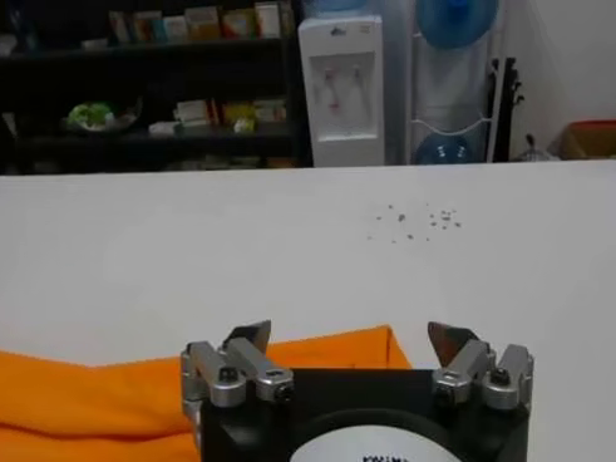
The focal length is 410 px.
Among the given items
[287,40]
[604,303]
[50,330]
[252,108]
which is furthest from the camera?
[252,108]

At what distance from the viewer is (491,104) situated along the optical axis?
1.709 m

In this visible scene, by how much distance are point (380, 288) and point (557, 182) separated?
321 mm

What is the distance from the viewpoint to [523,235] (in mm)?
460

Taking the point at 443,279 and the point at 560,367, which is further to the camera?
the point at 443,279

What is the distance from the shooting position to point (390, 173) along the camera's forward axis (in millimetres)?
625

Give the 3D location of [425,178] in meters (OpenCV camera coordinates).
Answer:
(0.174, -0.077, 0.597)

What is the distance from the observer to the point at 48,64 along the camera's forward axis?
2.074 metres

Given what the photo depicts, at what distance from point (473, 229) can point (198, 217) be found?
14.42 inches

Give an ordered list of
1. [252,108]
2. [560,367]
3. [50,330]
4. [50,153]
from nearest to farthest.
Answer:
[560,367], [50,330], [252,108], [50,153]

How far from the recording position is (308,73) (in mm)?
1537

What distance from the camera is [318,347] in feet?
1.164

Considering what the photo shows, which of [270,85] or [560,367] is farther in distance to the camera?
[270,85]

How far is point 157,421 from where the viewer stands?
324 millimetres

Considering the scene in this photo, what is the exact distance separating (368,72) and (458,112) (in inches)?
23.74

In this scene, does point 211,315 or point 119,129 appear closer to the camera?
point 211,315

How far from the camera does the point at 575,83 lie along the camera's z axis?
5.653ft

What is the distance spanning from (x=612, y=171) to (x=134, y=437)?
0.653 meters

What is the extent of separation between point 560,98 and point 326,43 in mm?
1108

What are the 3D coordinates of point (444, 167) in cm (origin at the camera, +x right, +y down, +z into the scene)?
(21.0, -9.7, 61.9)

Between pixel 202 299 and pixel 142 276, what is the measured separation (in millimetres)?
95

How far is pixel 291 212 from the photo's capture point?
0.565 meters

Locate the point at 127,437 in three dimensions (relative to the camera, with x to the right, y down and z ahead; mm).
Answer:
(-138, 158, 319)
